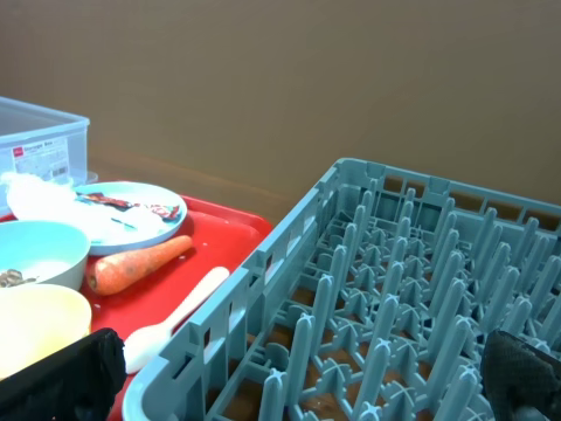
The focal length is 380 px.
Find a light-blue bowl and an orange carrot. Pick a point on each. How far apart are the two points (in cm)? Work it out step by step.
Light-blue bowl: pixel (40, 247), depth ~ 39.5 cm
Orange carrot: pixel (123, 268), depth ~ 36.8 cm
Gap across the image ~ 10.2 cm
Depth gap = 39.5 - 36.8 = 2.7 cm
Distance = sqrt(gap across the image**2 + depth gap**2) = sqrt(10.2**2 + 2.7**2) = 10.6 cm
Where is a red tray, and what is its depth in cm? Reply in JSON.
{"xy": [227, 232], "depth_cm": 51.9}
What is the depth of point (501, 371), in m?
0.09
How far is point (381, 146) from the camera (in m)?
0.59
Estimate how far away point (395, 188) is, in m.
0.58
